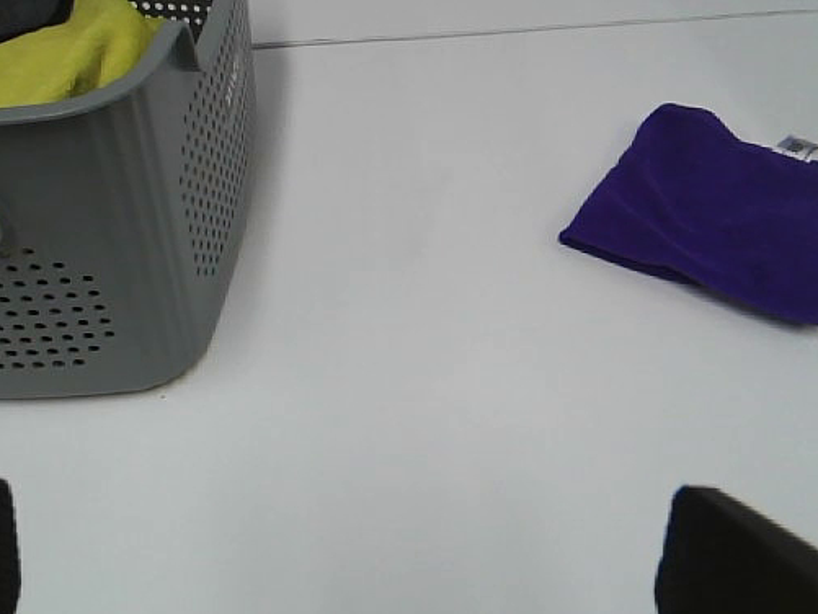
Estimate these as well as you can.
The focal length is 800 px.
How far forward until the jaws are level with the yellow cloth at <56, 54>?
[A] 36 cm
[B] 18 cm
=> [A]
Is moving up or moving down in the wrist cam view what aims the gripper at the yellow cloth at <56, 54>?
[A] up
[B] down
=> [A]
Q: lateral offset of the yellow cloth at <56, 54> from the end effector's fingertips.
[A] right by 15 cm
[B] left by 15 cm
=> [B]
